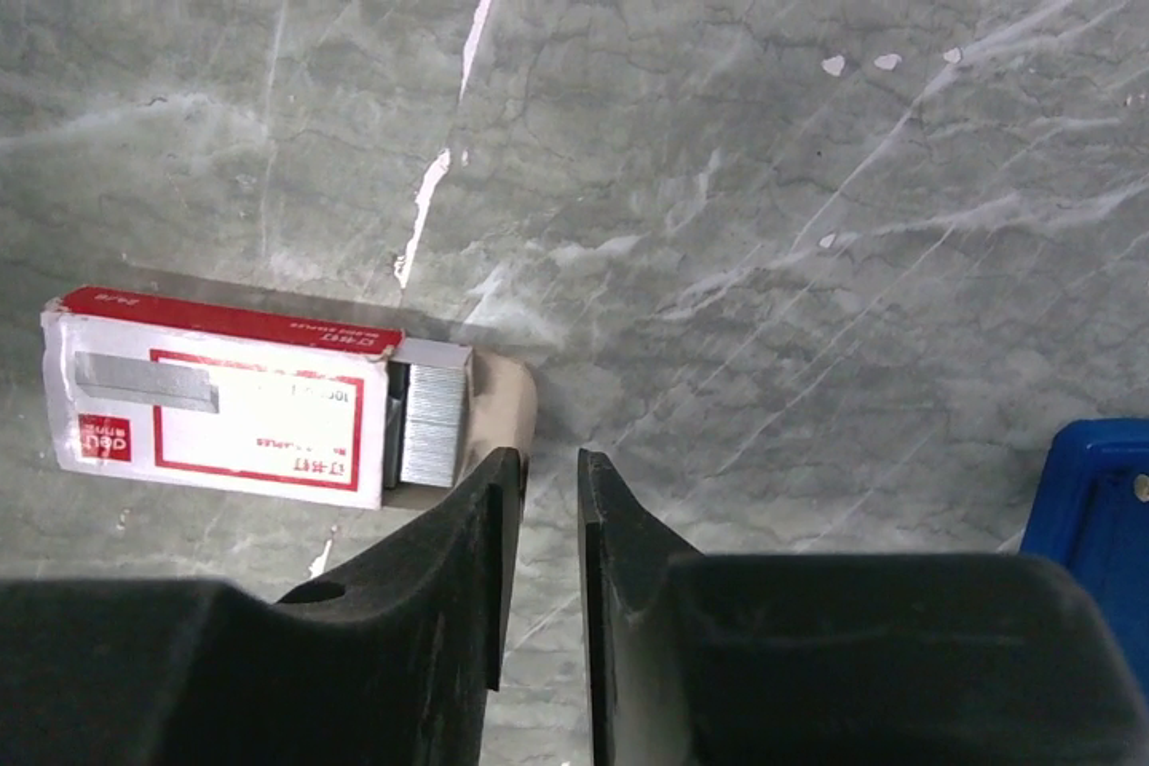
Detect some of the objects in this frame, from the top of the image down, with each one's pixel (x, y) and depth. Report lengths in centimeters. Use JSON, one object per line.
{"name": "black plastic object", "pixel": [398, 372], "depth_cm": 14.5}
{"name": "red white staple box", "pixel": [141, 386], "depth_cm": 14.1}

